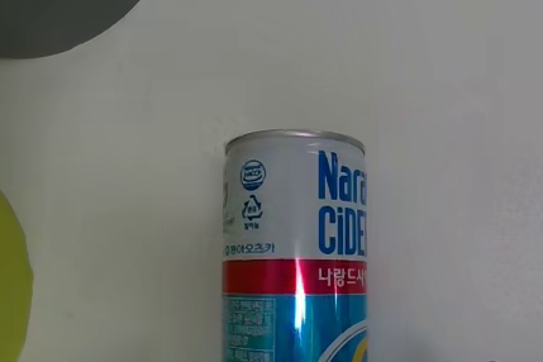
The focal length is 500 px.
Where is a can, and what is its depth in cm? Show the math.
Pixel: (295, 339)
Edge pixels: (223, 337), (366, 337)
Size in the image = 366 - 223 = 143 px
Real size ≈ 4.8 cm
Depth = focal length * real size / size in the image = 500 * 4.8 / 143 = 16.8 cm
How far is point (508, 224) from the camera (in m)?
0.189
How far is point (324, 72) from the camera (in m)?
0.212
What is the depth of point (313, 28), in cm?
21.5
